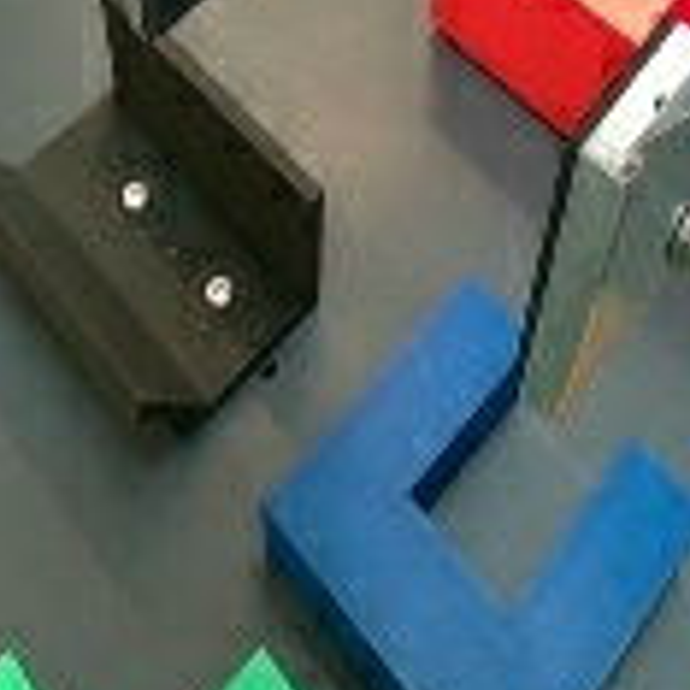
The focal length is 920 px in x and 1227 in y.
Of the surface at column 628, row 227 and the surface at column 433, row 486, the one nearer the lens is the surface at column 628, row 227.
Looking through the camera, the surface at column 439, row 510 is about 322 mm away.
Between the fixture at column 144, row 250 and the surface at column 580, row 616, the greater distance from the camera belongs to the fixture at column 144, row 250.
The surface at column 315, row 392 has a depth from the camera of 340 mm.
The distance from the camera to the surface at column 26, row 374 is 338 mm.
The straight-line distance between the surface at column 433, row 486 and the fixture at column 144, row 250 is 133 mm.
